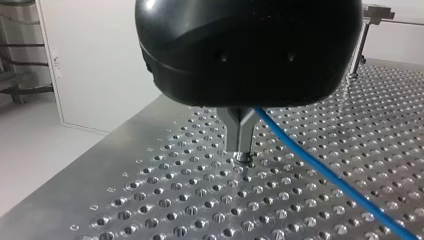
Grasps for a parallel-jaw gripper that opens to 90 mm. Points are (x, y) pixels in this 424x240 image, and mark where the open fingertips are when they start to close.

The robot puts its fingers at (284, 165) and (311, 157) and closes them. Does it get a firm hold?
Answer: No

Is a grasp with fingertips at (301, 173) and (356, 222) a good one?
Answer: No

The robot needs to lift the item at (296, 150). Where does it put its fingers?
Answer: [[291, 163], [372, 238]]

